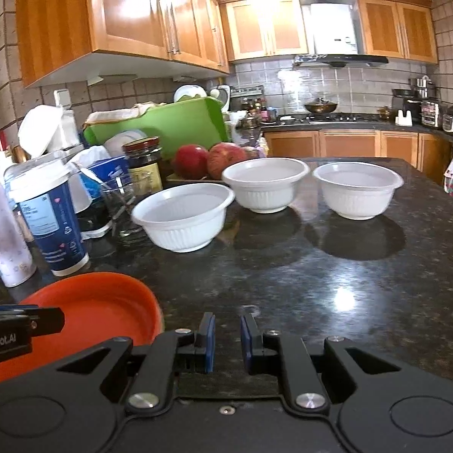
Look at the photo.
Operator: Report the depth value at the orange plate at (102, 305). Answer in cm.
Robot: approximately 28 cm
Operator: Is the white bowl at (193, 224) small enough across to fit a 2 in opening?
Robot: nope
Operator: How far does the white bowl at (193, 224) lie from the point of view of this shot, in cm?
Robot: approximately 32 cm
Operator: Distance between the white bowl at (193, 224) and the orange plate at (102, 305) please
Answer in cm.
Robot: approximately 14 cm
